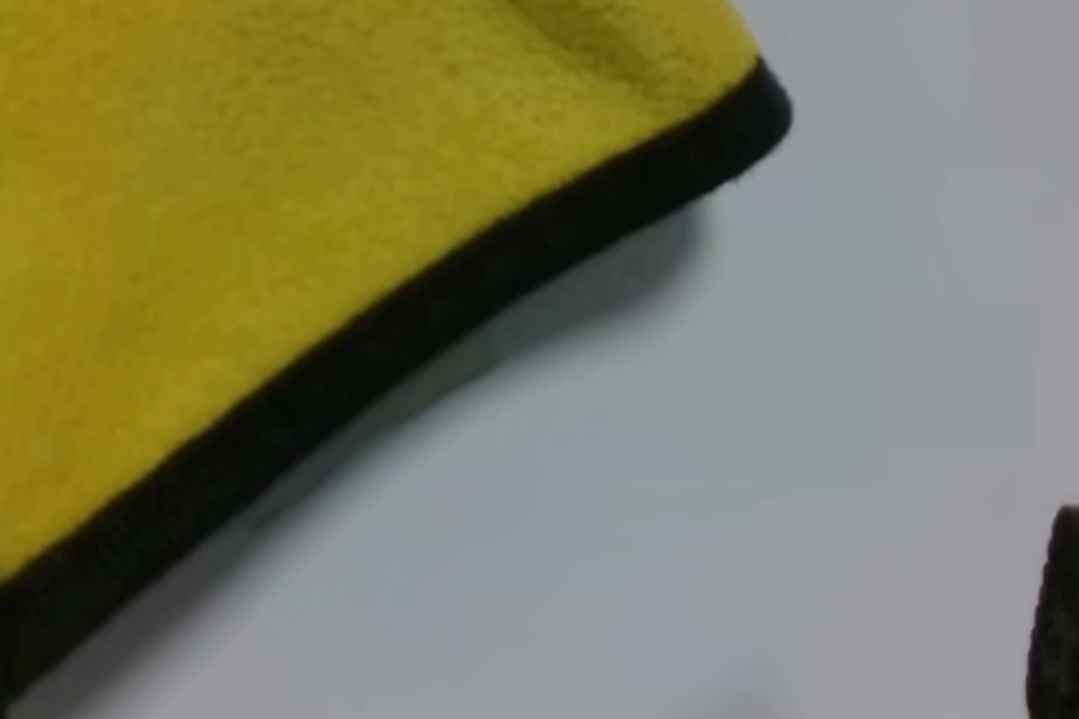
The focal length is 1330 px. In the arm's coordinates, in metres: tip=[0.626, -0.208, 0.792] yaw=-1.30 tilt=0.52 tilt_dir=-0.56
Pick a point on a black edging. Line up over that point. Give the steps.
Black edging: at (78, 582)
Spot straight below the gripper: (335, 504)
Offset right in the picture ≈ -0.033 m
Offset up in the picture ≈ -0.001 m
Picture right, in the arm's axes = (cos(yaw), sin(yaw)) = (cos(-1.30), sin(-1.30)) = (0.267, -0.964)
Picture up, in the arm's axes = (-sin(yaw), cos(yaw)) = (0.964, 0.267)
Move = offset right * picture right + offset up * picture up = -0.033 * (0.267, -0.964) + (-0.001) * (0.964, 0.267) = (-0.010, 0.032) m
Goal = tip + move = (0.626, -0.208) + (-0.010, 0.032) = (0.616, -0.176) m
Length of the move = sqrt((-0.010)^2 + 0.032^2) = 0.034 m
Lined up to begin with (within 0.02 m)? 0.034 >= 0.02, so no
